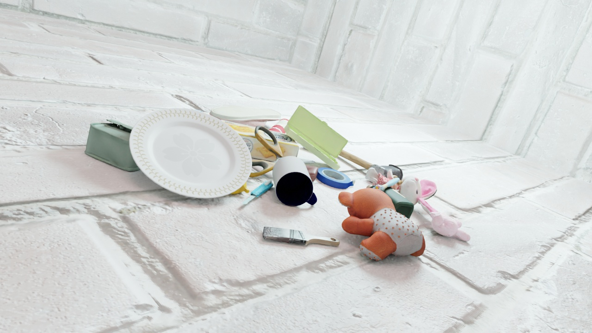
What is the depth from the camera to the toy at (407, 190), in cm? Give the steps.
Edge pixels: (366, 175), (436, 211)
Physical size across the view ≈ 20.3 cm
Apparent size = √((436 − 366)² + (211 − 175)²) = 79 px
Focal length ≈ 420 px
Distance = focal length × physical size ÷ apparent size = 420 × 20.3 ÷ 79 = 107.9 cm
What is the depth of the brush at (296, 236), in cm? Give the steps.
Edge pixels: (262, 232), (339, 243)
Physical size across the view ≈ 13.9 cm
Apparent size = √((339 − 262)² + (243 − 232)²) = 78 px
Distance = focal length × physical size ÷ apparent size = 420 × 13.9 ÷ 78 = 74.8 cm
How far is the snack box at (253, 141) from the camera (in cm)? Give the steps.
Edge pixels: (224, 121), (297, 155)
Physical size across the view ≈ 21.6 cm
Apparent size = √((297 − 224)² + (155 − 121)²) = 81 px
Distance = focal length × physical size ÷ apparent size = 420 × 21.6 ÷ 81 = 112.0 cm
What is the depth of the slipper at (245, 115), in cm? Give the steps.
Edge pixels: (209, 112), (281, 118)
Physical size across the view ≈ 22.9 cm
Apparent size = √((281 − 209)² + (118 − 112)²) = 72 px
Distance = focal length × physical size ÷ apparent size = 420 × 22.9 ÷ 72 = 133.6 cm
